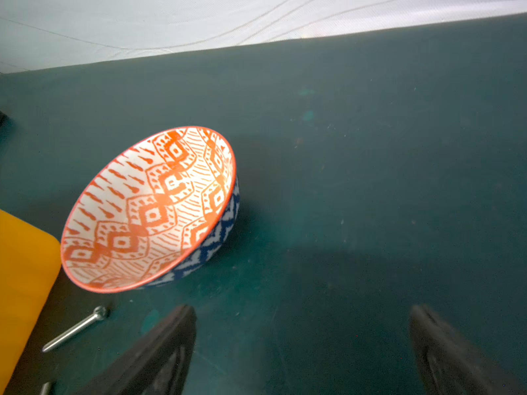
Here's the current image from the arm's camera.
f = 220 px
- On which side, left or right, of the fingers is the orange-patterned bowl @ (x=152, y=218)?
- Left.
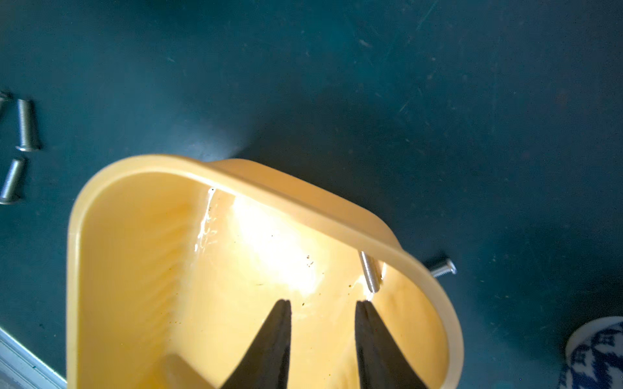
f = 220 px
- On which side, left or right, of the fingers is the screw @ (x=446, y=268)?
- Right.
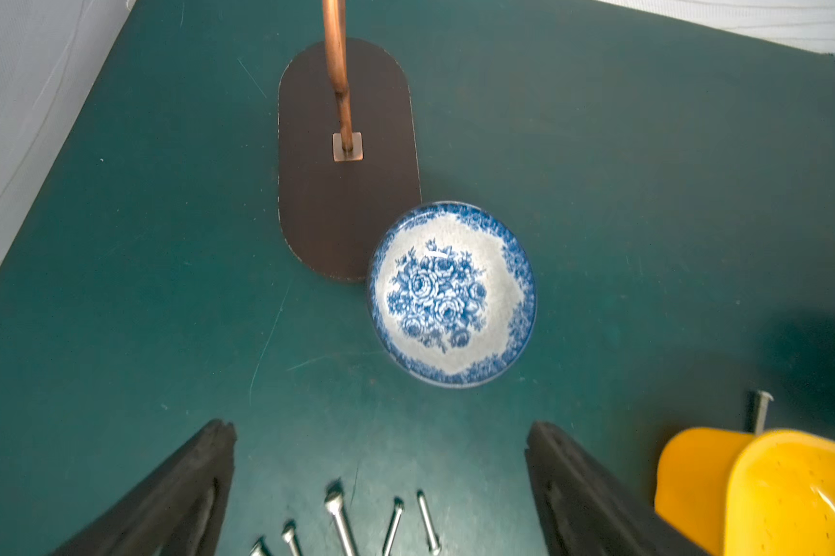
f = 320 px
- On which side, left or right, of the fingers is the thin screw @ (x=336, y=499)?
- Left.
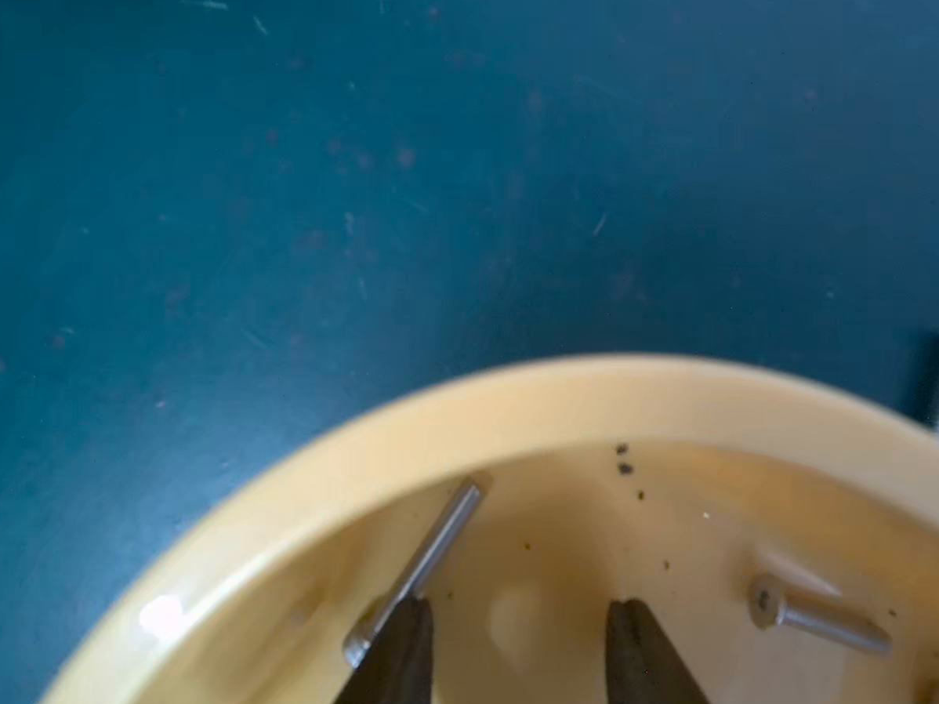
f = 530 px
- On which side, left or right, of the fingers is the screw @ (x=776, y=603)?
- Right.
